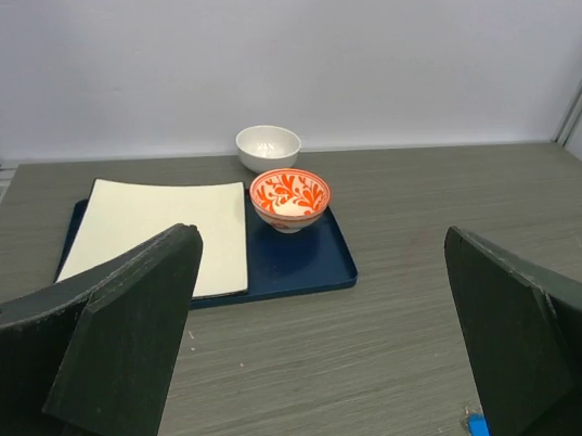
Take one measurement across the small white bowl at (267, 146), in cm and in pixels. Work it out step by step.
Actual size ≈ 11.0 cm
Edge pixels: (239, 153), (300, 141)
Size in pixels = sqrt((300 - 239)^2 + (153 - 141)^2) = 62 px
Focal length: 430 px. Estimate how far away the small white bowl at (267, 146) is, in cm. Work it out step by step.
Depth = focal length * actual size / size in pixels = 430 * 11.0 / 62 = 76.3 cm
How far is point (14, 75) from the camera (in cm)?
61.4
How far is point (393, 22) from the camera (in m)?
0.749
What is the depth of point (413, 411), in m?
0.424
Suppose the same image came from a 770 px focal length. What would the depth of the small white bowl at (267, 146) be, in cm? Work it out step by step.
Depth = focal length * actual size / size in pixels = 770 * 11.0 / 62 = 136.6 cm
